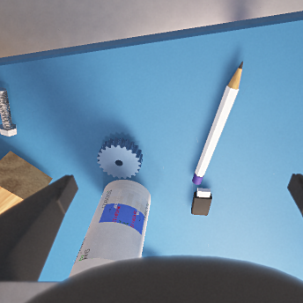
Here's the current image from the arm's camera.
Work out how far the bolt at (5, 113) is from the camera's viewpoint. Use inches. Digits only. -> 8.6
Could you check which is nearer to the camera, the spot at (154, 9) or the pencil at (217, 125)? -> pencil at (217, 125)
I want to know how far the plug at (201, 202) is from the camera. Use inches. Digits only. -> 10.1
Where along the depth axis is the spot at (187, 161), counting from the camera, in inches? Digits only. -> 9.3
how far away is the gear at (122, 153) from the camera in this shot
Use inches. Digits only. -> 8.8
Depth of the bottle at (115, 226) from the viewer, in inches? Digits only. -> 8.5
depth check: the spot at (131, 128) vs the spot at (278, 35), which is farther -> spot at (131, 128)
